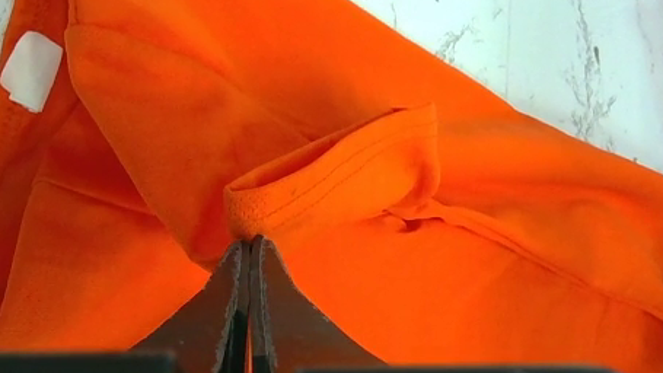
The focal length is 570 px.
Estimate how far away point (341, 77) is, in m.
0.279
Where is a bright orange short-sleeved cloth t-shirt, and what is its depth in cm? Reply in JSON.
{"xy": [229, 102], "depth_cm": 22.3}
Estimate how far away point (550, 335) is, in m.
0.368
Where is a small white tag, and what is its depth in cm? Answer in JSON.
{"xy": [29, 72], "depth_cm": 20.7}
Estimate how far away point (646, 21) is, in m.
0.492
